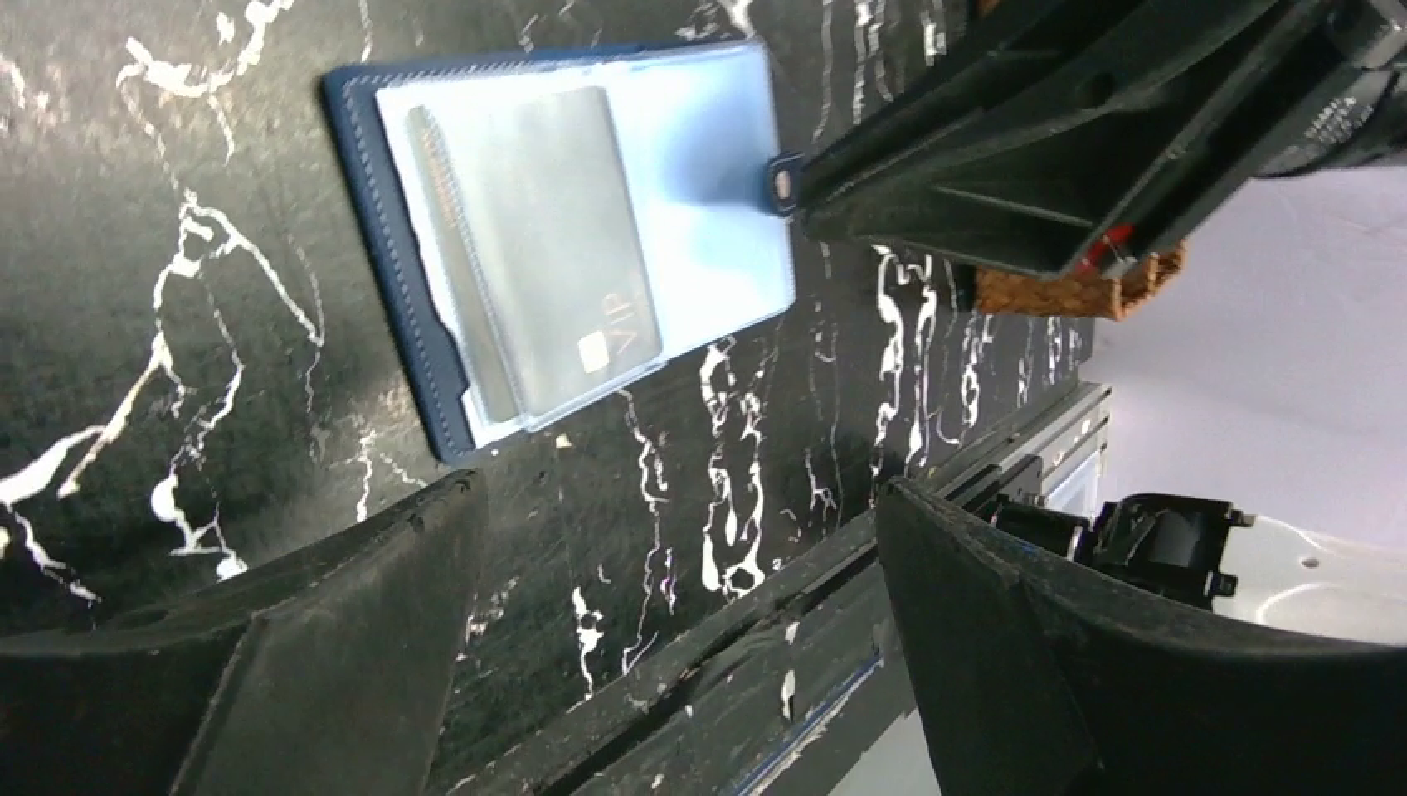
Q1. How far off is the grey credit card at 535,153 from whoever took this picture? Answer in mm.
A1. 196 mm

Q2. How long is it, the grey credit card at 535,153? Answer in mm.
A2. 85 mm

